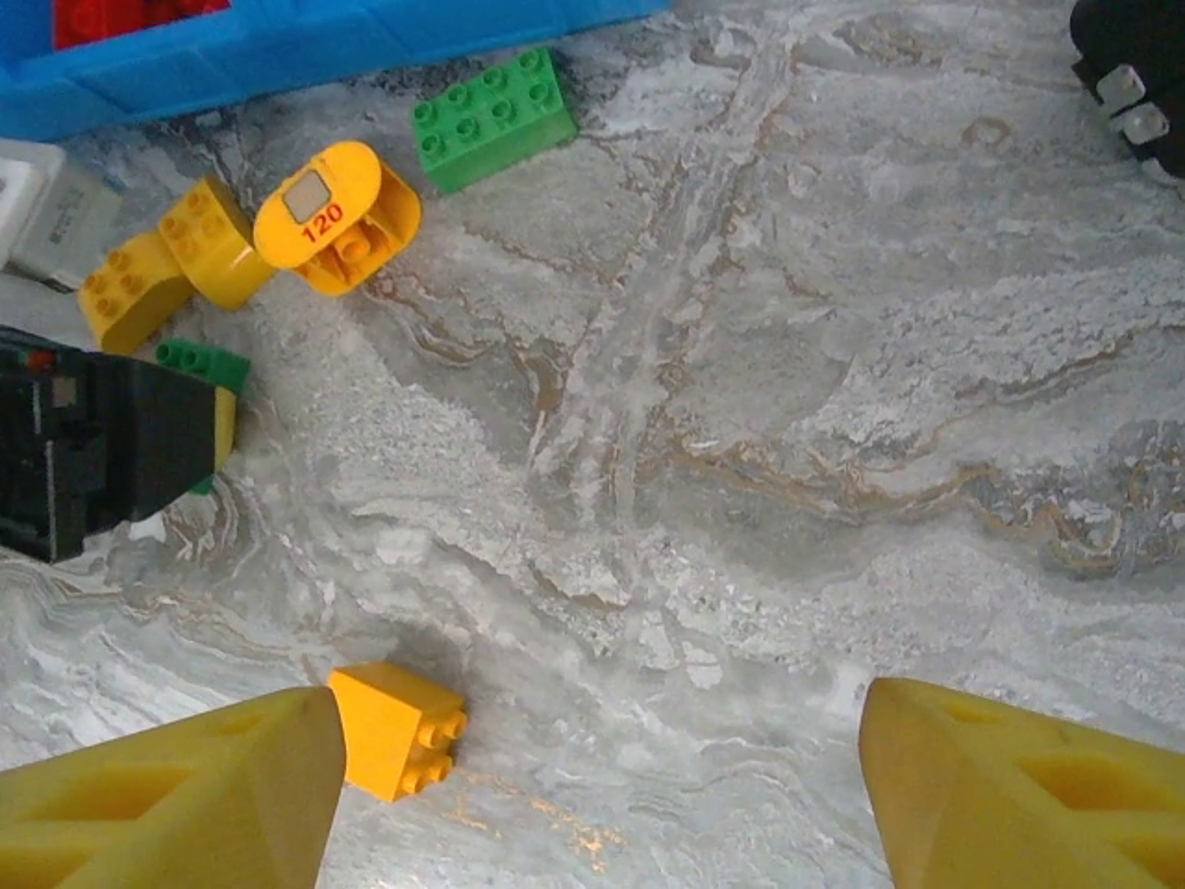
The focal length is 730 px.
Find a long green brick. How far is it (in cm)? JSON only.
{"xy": [493, 119], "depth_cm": 28.4}
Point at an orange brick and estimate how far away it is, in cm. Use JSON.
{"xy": [399, 730], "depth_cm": 23.8}
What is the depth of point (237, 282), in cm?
32.5
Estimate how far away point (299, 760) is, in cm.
8.2
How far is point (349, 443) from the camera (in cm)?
30.2
